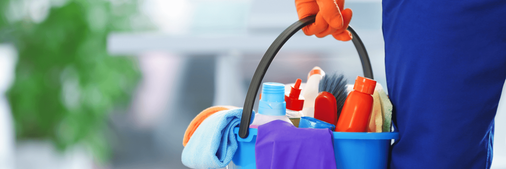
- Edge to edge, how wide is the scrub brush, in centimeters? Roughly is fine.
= 5
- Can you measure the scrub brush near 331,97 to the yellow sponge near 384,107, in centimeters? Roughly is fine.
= 9
